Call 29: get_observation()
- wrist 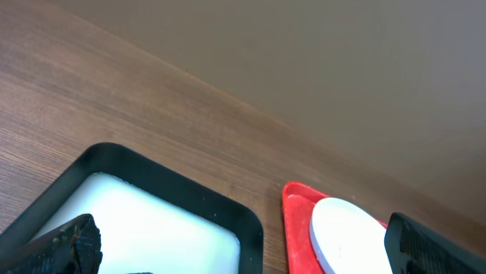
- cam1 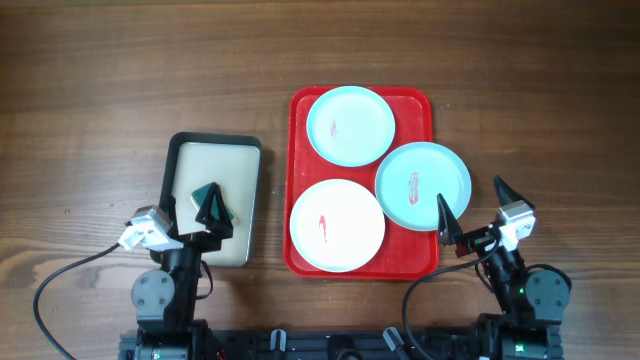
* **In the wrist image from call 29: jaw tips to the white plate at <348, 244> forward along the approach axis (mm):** 223
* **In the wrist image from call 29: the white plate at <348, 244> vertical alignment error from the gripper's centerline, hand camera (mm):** down 257
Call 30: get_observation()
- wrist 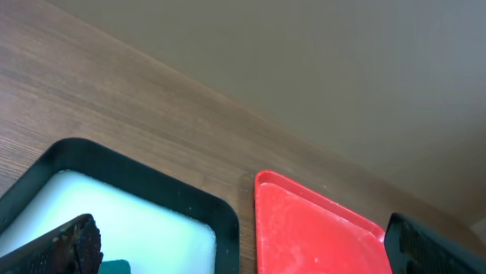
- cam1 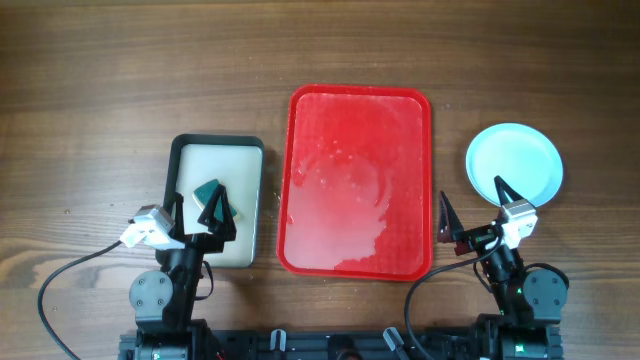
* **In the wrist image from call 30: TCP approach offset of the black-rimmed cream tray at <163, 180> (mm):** 162
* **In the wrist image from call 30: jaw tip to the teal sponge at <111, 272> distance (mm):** 158
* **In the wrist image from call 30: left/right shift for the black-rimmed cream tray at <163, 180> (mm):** left 78
